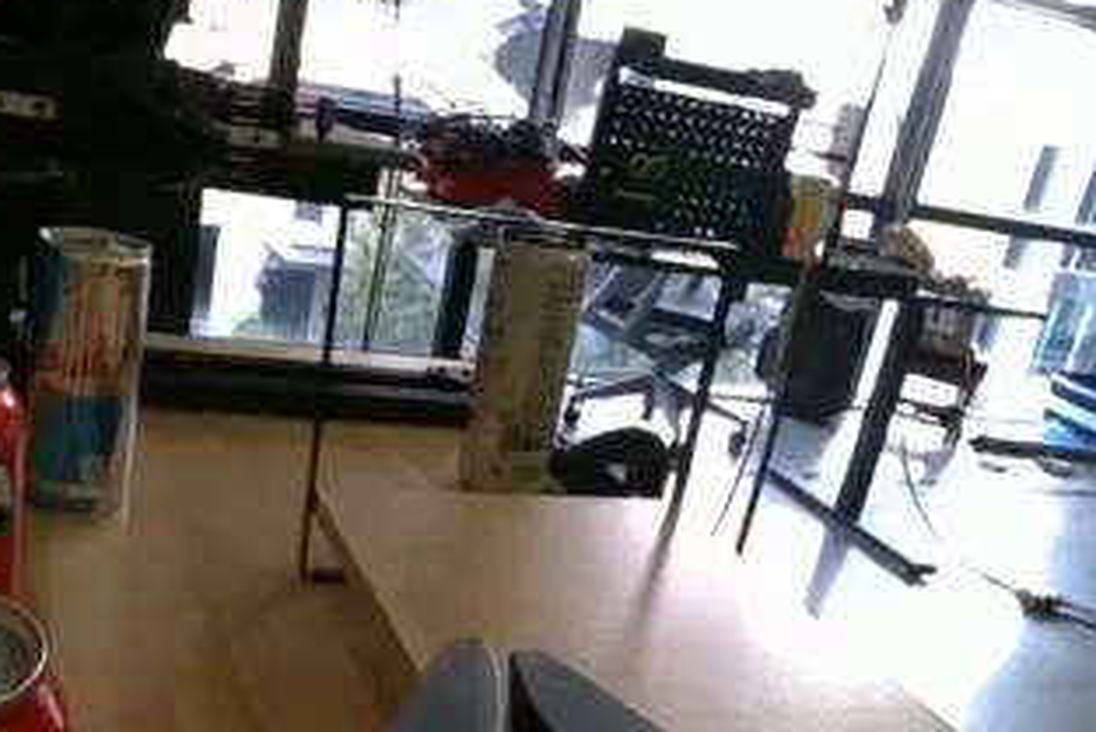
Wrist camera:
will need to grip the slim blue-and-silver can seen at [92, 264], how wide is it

4.7 cm

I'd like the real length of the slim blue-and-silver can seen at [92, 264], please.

13.9 cm

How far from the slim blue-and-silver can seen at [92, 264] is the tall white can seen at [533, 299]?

25.4 cm

